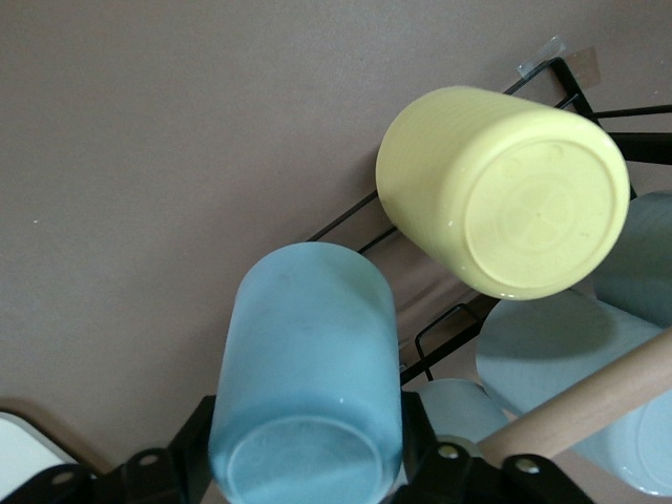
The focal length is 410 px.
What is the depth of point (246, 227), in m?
0.280
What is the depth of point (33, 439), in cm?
31.9
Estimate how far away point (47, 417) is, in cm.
31.9
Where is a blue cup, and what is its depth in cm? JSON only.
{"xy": [307, 378], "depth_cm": 11.7}
